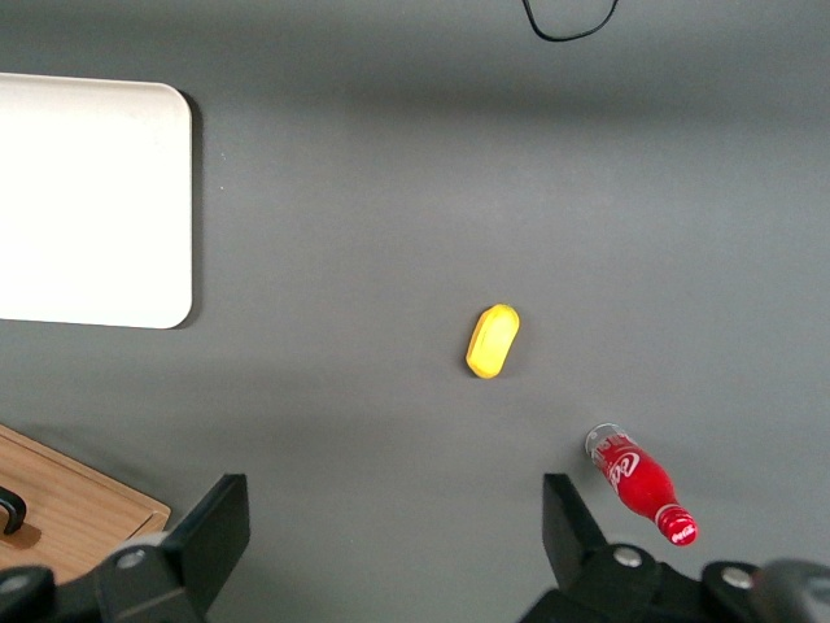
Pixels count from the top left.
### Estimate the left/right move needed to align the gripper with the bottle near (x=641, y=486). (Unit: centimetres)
Right by 21.5 cm.

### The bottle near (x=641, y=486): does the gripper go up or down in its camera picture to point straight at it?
Down.

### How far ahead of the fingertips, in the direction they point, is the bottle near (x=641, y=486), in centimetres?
~29.6 cm.

